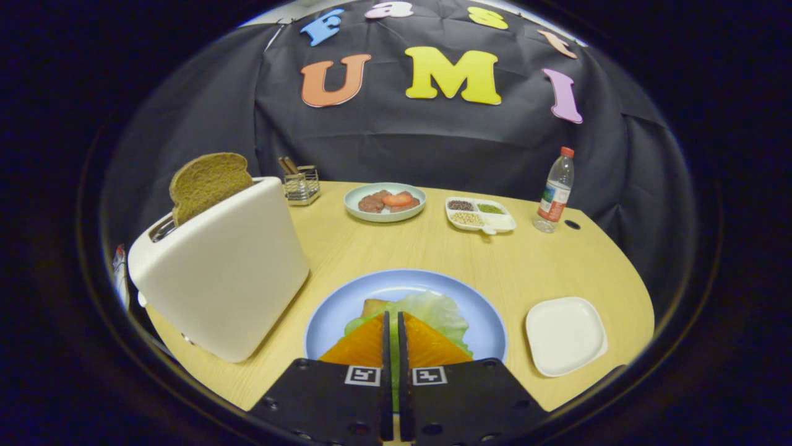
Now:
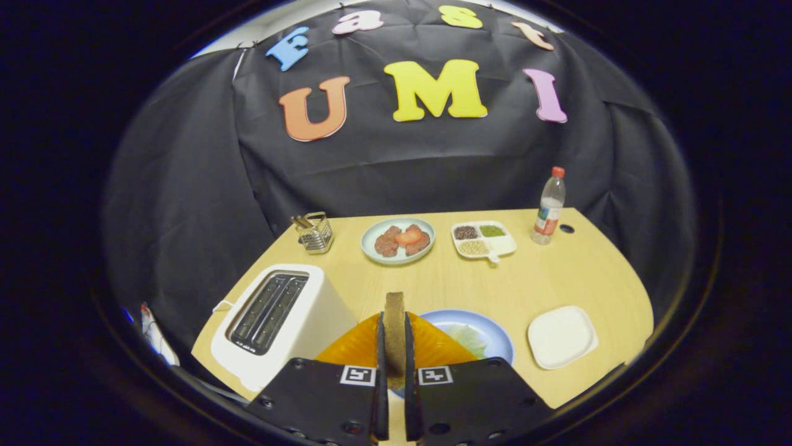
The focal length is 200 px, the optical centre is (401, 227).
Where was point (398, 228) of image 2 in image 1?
[388, 192]
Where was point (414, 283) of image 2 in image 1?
[393, 242]
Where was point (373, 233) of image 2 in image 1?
[360, 193]
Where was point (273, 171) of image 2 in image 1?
[279, 132]
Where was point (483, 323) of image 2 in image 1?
[468, 297]
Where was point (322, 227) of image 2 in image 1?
[310, 182]
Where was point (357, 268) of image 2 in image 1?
[334, 221]
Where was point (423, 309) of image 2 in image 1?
[395, 266]
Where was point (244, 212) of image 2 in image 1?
hidden
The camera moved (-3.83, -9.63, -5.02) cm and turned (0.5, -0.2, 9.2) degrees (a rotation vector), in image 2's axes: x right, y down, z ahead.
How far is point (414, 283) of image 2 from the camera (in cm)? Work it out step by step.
In image 1: (393, 242)
Lens distortion: too large to triangulate
Depth ≈ 40.2 cm
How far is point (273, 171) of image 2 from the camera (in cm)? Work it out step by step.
In image 1: (279, 132)
Lens distortion: too large to triangulate
Depth ≈ 71.7 cm
